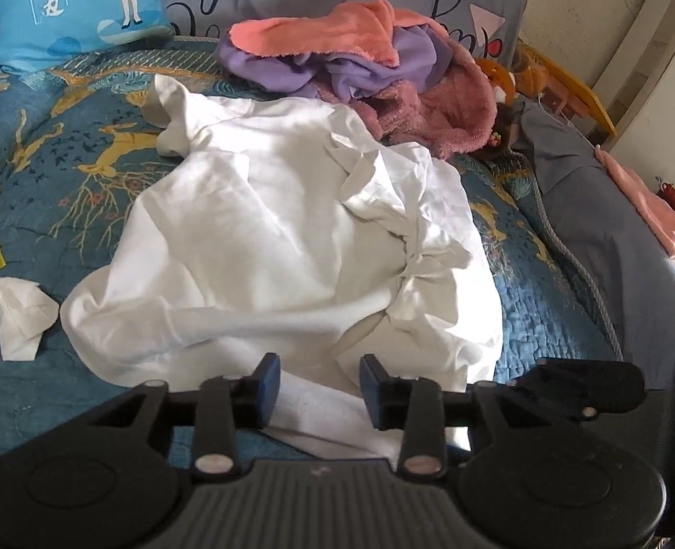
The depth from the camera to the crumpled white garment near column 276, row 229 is 23.3 cm.
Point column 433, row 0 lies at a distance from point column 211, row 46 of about 47.2 cm.
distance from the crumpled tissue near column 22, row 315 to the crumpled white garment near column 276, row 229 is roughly 17.7 cm
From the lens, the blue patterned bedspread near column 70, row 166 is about 24.6 cm away.
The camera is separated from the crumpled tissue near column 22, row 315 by 14.7 cm.
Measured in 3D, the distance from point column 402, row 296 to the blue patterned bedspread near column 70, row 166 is 30.8 cm.
